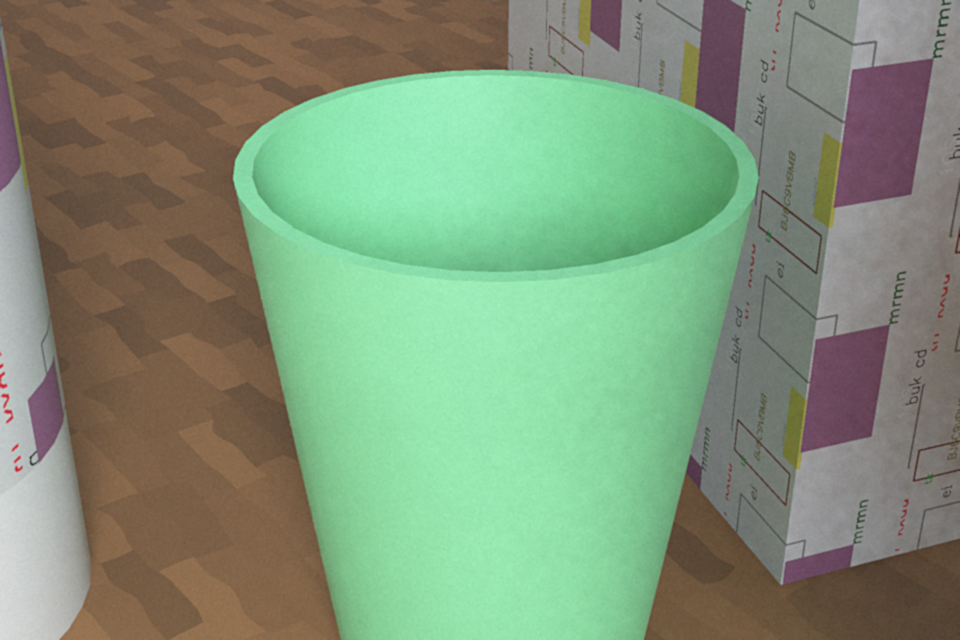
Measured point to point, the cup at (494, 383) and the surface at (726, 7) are 10.6 centimetres apart.
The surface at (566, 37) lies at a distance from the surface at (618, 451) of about 15.5 centimetres.
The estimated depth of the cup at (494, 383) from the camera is 21.2 centimetres.
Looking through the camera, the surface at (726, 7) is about 27.8 centimetres away.
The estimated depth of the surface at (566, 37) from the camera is 35.4 centimetres.
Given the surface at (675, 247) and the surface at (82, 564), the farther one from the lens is the surface at (82, 564).
